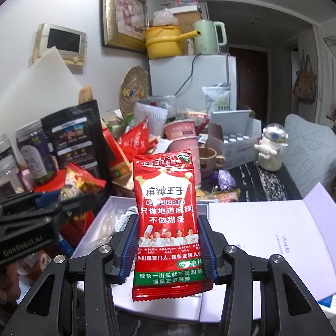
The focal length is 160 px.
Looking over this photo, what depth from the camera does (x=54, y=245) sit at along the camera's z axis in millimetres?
230

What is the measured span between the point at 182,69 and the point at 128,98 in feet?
1.45

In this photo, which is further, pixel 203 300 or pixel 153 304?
pixel 153 304

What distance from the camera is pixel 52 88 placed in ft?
1.14

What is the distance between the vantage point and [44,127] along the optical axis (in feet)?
0.88

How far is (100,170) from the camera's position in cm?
35.0

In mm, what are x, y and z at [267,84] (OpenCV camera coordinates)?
(2183, -1897, 2675)

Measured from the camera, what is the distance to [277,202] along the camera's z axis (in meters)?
0.27

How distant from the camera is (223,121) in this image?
50.2 centimetres

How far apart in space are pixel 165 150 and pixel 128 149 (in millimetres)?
145

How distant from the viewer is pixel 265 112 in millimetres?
3053

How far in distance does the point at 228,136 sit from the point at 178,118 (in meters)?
0.20

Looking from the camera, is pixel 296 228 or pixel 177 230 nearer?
pixel 177 230

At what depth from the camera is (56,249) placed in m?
0.24

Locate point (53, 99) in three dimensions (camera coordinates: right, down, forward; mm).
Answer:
(-348, -215, 360)

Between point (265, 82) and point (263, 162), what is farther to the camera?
point (265, 82)

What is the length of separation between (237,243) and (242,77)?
3.76 metres
